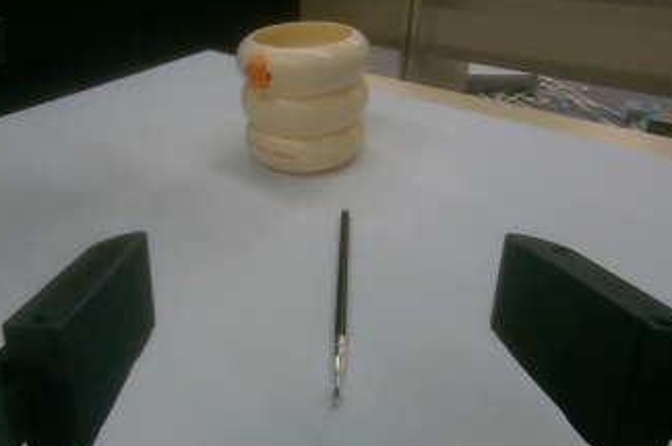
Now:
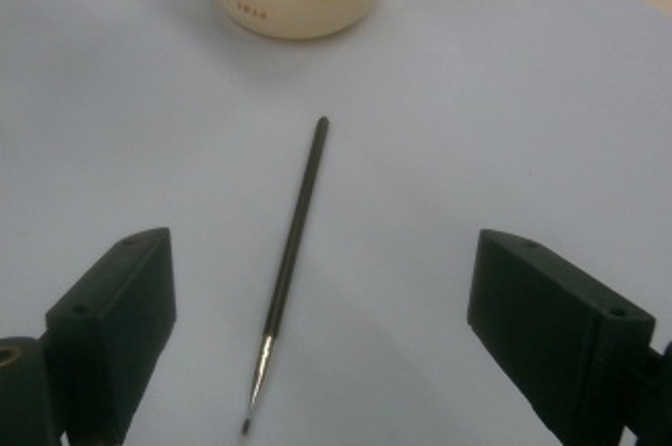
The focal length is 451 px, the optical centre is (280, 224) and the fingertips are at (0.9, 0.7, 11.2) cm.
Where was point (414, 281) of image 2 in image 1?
[442, 301]
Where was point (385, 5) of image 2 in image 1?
[370, 148]
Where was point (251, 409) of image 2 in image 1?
[337, 381]
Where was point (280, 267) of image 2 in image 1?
[336, 297]
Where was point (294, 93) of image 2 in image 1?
[317, 202]
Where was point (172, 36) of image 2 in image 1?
[224, 179]
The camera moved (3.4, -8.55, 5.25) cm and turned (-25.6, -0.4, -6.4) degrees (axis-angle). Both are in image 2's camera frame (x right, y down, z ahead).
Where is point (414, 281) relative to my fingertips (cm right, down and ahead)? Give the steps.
Match in image 1: (442, 301)
Lens distortion: small
Without the rotation = (442, 301) rotated by (25.6, 0.4, 6.4) degrees = (450, 114)
Parallax in y = 114 - 281 = -167 px
Pixels from centre = 114 - 224 = -110 px
Depth = (focal length · move down - pixels from centre · move ahead) / parallax = (451 · (-8.55) - (-110) · 5.25) / (-167) = (-3856.05 - (-577.5)) / (-167) = -3278.55 / (-167) = 19.6 cm
Right of the camera = (x - centre x) · depth / focal length = (414 - 280) · 19.6 / 451 = 5.8 cm
Down from the camera = (y - centre y) · depth / focal length = (281 - 224) · 19.6 / 451 = 2.5 cm
From the fingertips = (right, down, depth) - fingertips = (5.8, 2.5, 19.6) - (0.9, 0.7, 11.2) = (4.9, 1.8, 8.4) cm
If I closed now, would that point be between the fingertips? no
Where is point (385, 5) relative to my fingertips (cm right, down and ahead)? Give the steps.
Match in image 1: (370, 148)
Lens distortion: small
Without the rotation = (370, 148) rotated by (25.6, 0.4, 6.4) degrees = (414, -79)
Parallax in y = -79 - 5 = -84 px
Pixels from centre = -79 - 224 = -303 px
Depth = (focal length · move down - pixels from centre · move ahead) / parallax = (451 · (-8.55) - (-303) · 5.25) / (-84) = (-3856.05 - (-1590.75)) / (-84) = -2265.3 / (-84) = 27.0 cm
Right of the camera ≈ 6.3 cm
Down from the camera ≈ -13.3 cm
From the fingertips = (right, down, depth) - fingertips = (6.3, -13.3, 27.0) - (0.9, 0.7, 11.2) = (5.4, -14.0, 15.8) cm
If I closed now, would that point be between the fingertips? no
